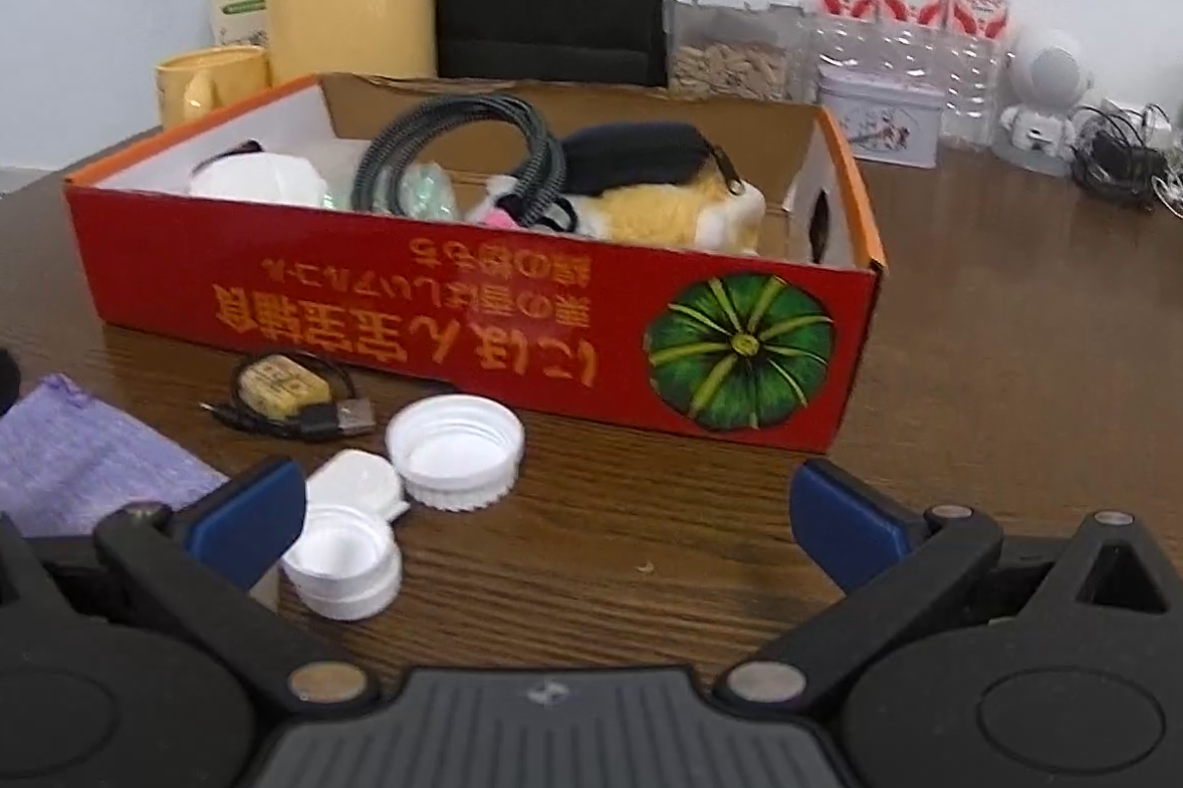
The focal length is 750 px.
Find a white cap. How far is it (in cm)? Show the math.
Location: (454, 449)
Opposite edges: (388, 453), (524, 453)
Span in pixels = 524 - 388 = 136 px
Actual span ≈ 4.2 cm
Depth = focal length * actual span / span in pixels = 750 * 4.2 / 136 = 23.2 cm
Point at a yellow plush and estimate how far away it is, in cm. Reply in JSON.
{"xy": [680, 205], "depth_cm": 28.5}
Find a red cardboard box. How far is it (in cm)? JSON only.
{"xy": [467, 326], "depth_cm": 25.0}
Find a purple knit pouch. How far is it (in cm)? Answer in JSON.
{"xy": [46, 467], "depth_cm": 20.3}
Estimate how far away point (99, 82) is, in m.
0.951
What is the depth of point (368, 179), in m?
0.310
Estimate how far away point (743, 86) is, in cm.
56.7
